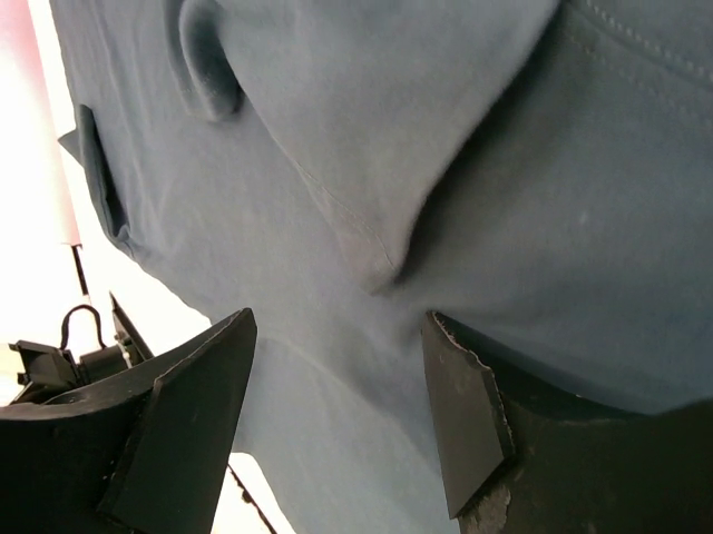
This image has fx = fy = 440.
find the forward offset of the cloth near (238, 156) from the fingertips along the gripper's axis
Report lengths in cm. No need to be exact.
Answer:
10 cm
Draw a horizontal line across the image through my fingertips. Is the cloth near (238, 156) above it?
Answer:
yes
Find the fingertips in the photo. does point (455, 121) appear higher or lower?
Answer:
higher
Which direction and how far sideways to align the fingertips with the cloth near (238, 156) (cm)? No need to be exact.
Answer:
left by 5 cm
